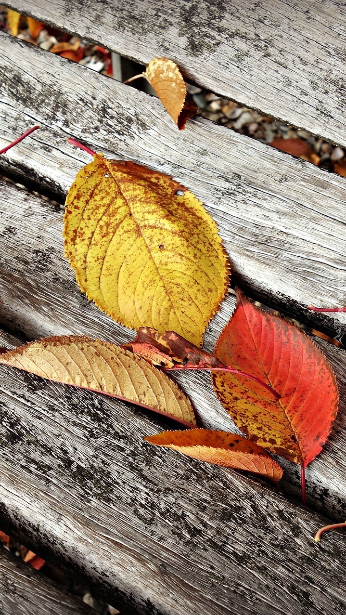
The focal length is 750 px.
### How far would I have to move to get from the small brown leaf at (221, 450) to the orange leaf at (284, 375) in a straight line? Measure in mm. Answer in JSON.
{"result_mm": 44}

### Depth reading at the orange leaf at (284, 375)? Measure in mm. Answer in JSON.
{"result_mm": 339}

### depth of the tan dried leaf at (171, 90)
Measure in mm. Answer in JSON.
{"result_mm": 399}

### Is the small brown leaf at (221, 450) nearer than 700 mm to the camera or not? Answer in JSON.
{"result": true}

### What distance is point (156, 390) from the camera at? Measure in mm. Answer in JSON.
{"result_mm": 356}

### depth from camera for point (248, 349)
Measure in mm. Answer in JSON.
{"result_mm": 340}

